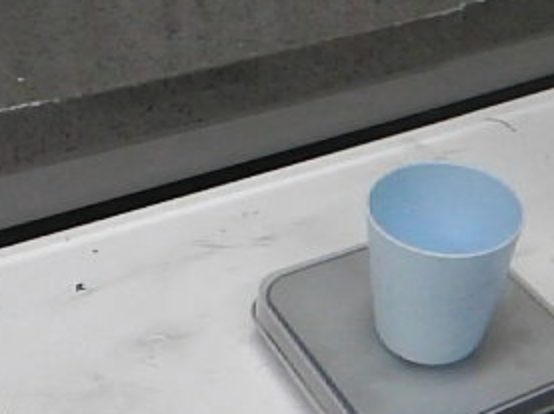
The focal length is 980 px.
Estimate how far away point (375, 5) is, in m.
0.69
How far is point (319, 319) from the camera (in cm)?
52.8
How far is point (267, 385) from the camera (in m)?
0.54
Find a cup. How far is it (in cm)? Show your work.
Pixel: (443, 221)
Edge pixels: (445, 165), (445, 363)
Size in pixels = 363 - 165 = 198 px
Actual size ~ 10.0 cm
Depth = focal length * actual size / size in pixels = 980 * 10.0 / 198 = 49.5 cm
